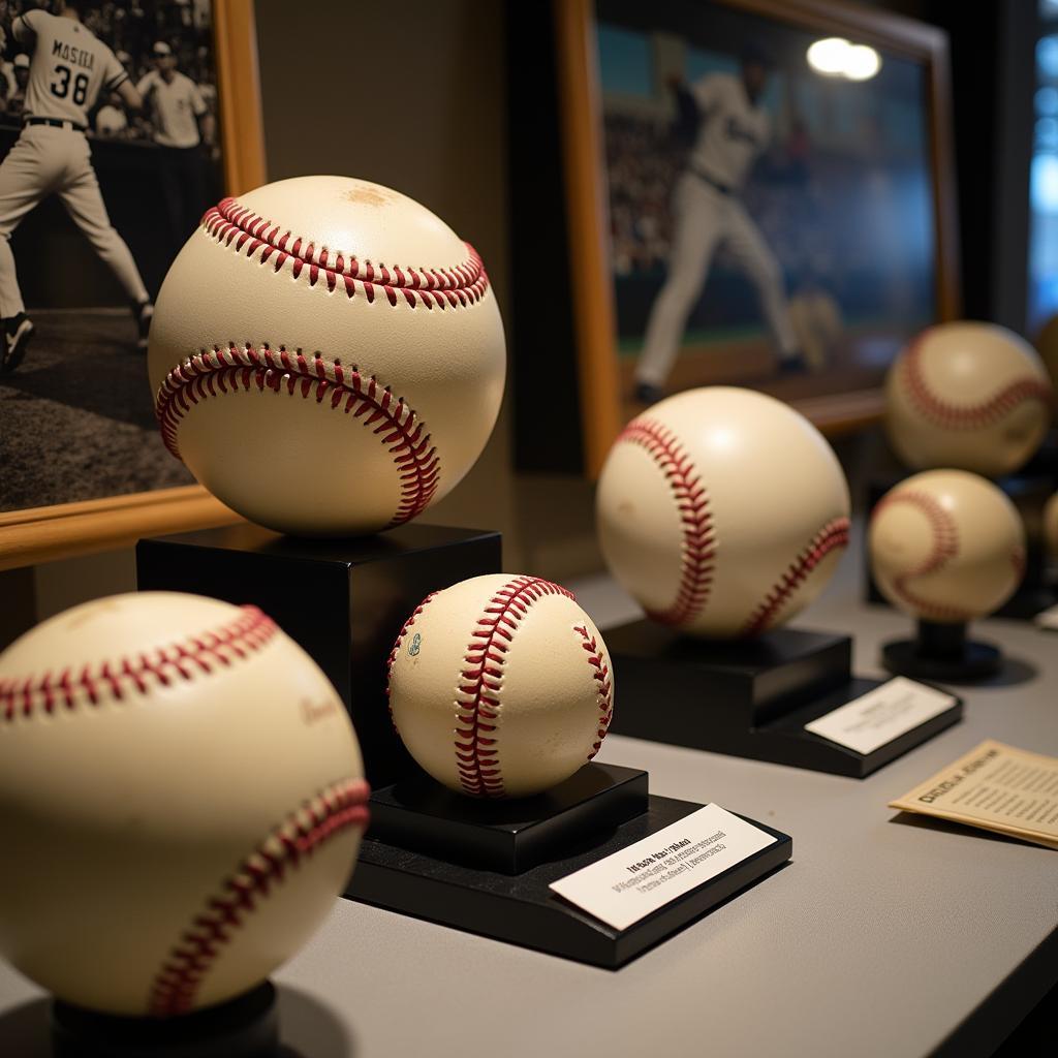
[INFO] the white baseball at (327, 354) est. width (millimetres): 88
